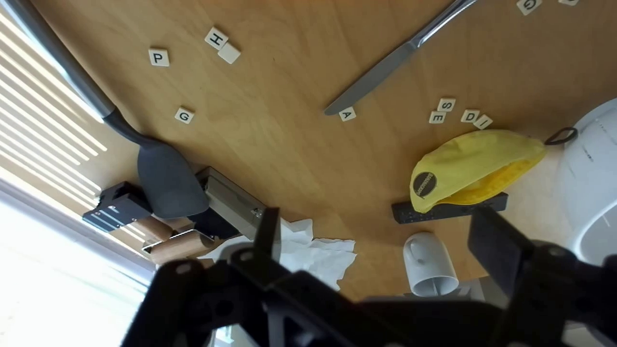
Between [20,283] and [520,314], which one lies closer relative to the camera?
[520,314]

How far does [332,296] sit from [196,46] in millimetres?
362

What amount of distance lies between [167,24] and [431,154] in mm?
363

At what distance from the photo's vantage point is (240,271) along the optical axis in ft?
0.354

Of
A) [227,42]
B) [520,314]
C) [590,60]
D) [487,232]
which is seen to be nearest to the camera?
[520,314]

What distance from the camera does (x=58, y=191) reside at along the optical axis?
54.6 centimetres

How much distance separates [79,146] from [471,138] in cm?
52.7

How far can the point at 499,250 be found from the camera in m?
0.135

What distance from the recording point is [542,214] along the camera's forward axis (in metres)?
0.619

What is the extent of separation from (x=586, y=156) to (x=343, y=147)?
31.7 cm

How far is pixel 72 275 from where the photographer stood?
1.974 feet

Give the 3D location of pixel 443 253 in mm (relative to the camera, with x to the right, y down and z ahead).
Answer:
(228, 135, 611)

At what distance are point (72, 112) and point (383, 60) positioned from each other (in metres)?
0.382

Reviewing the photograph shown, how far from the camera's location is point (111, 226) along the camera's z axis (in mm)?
554

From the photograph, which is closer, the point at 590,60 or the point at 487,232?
the point at 487,232

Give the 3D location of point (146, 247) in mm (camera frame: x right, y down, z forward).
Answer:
(-296, 130, 637)

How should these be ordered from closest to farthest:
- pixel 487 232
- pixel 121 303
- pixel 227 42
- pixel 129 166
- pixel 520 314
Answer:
pixel 520 314
pixel 487 232
pixel 227 42
pixel 129 166
pixel 121 303

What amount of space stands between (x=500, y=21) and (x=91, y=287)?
73.4 cm

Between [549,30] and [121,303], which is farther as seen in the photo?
[121,303]

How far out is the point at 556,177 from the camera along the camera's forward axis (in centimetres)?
52.8

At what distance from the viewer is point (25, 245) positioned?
0.546 m

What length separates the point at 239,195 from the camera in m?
0.544

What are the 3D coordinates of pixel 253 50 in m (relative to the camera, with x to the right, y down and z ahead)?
(-0.063, -0.137, 0.387)
